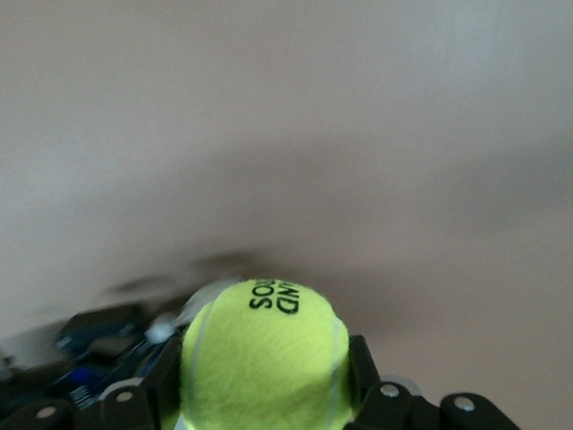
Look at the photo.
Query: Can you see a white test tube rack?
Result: No
Query: Is the fuzzy yellow-green tennis ball more distant from the camera than 0.2 meters?
Result: No
